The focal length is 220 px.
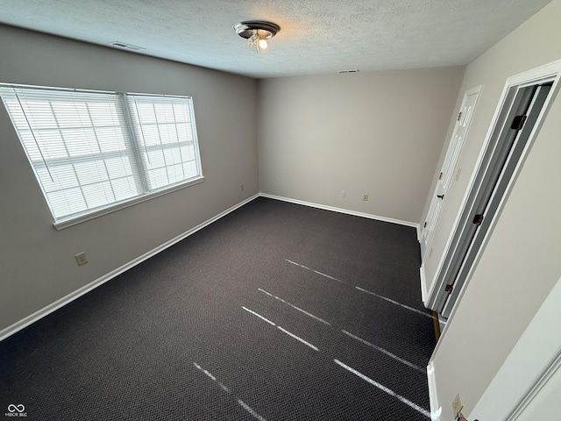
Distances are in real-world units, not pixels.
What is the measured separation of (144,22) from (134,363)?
235cm

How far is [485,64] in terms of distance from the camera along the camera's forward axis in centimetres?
194

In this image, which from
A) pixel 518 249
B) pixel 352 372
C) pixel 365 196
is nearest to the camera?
pixel 518 249

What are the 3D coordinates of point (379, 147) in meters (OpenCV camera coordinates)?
(1.57, -0.99, 3.47)

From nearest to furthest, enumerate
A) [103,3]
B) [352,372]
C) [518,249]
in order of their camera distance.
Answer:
[518,249] < [103,3] < [352,372]

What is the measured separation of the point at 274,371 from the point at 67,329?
1805 millimetres

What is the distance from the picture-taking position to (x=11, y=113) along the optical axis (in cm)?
163

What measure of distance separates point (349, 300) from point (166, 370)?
1.65m

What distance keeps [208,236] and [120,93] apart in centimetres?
198

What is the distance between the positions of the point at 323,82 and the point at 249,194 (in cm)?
240

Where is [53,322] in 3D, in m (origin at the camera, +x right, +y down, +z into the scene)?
(-2.00, 0.98, 1.94)

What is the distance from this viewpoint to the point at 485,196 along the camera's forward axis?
61.7 inches

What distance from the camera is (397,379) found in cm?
156

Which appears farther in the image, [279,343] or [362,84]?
[362,84]

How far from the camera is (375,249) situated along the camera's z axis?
3025 mm

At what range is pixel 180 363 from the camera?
1643mm

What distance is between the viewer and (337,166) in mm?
3904

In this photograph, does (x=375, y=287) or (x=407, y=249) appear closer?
(x=375, y=287)

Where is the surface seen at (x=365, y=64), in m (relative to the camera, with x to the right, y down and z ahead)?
(1.01, -1.74, 2.63)

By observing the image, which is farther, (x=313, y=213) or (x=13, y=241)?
(x=313, y=213)

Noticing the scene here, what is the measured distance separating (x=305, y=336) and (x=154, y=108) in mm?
2921

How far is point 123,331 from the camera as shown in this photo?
6.10 feet

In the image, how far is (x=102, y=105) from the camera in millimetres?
2129
